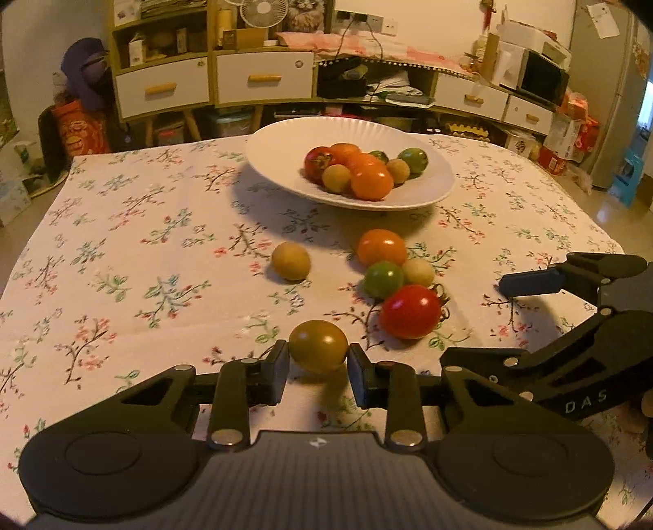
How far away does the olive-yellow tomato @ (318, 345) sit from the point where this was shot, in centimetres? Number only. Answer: 14.4
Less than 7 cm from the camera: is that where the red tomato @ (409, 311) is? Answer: no
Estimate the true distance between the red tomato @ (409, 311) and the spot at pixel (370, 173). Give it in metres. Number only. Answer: 0.126
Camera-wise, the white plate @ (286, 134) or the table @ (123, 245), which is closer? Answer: table
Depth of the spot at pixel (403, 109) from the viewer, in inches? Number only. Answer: 45.8
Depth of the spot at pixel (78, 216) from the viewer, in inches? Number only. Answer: 10.0
